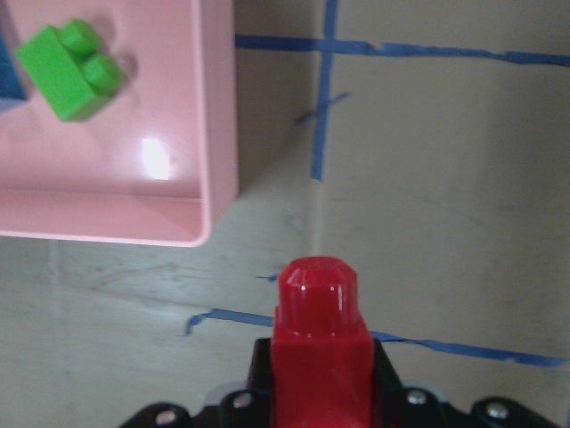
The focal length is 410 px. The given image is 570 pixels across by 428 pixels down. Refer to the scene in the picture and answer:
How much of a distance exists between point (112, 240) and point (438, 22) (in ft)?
0.910

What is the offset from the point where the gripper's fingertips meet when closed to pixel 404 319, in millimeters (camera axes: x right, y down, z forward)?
(91, 34, 201)

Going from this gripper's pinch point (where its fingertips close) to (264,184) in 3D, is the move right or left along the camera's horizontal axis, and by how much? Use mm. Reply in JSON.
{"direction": "left", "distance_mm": 31}

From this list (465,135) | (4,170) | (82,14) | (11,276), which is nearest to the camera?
(465,135)

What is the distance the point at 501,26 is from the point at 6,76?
1.340 ft

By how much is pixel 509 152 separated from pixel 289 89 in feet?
0.582

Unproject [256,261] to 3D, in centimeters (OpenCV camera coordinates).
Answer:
(-2.7, 4.3, 37.1)

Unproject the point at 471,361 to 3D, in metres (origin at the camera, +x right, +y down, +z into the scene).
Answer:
(0.161, 0.129, 0.361)

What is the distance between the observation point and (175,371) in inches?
16.17

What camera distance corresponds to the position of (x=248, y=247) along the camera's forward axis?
1.209 ft

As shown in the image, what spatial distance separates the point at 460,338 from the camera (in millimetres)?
357

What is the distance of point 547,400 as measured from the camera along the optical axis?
35.7 centimetres

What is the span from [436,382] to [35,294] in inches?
15.62

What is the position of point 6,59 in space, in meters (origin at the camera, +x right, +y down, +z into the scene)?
(-0.245, -0.135, 0.359)

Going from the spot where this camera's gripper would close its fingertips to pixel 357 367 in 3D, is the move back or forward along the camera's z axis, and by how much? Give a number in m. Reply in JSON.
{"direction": "back", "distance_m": 0.030}

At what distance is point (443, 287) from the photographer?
350mm

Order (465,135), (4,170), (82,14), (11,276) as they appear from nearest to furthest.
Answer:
(465,135)
(82,14)
(4,170)
(11,276)

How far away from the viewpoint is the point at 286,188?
0.351 m

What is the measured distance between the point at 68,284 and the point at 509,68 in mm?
431

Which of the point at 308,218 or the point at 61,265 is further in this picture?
the point at 61,265

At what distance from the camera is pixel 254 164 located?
35.0 centimetres

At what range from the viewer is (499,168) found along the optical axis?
0.321m

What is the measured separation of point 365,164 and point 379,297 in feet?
0.381

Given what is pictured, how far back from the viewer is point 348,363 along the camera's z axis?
130mm

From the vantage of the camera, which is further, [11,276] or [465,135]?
[11,276]

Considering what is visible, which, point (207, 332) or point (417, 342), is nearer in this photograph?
point (417, 342)

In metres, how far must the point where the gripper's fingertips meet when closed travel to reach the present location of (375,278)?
0.207
